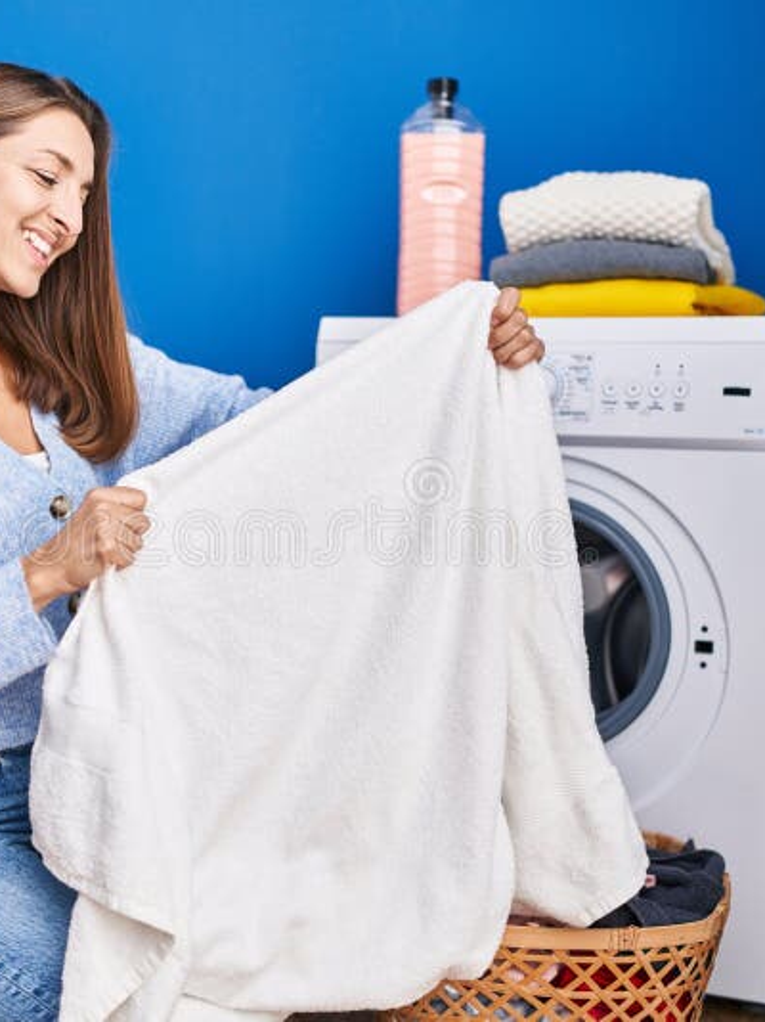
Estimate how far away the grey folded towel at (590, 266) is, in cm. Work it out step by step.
Opposite edges: (490, 263), (710, 260)
True size ≈ 29.5 cm
Size in the image = √((710 − 490)² + (263 − 260)²) = 220 px
Focal length ≈ 1360 px
Distance = focal length × true size ÷ size in the image = 1360 × 29.5 ÷ 220 = 182.4 cm
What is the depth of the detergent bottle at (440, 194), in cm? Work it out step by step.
Opposite edges: (442, 76), (437, 296)
True size ≈ 34.0 cm
Size in the image = √((442 − 437)² + (296 − 76)²) = 220 px
Distance = focal length × true size ÷ size in the image = 1360 × 34.0 ÷ 220 = 210.2 cm
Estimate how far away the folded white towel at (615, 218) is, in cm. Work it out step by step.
Opposite edges: (497, 204), (723, 235)
True size ≈ 31.1 cm
Size in the image = √((723 − 497)² + (235 − 204)²) = 228 px
Distance = focal length × true size ÷ size in the image = 1360 × 31.1 ÷ 228 = 185.5 cm
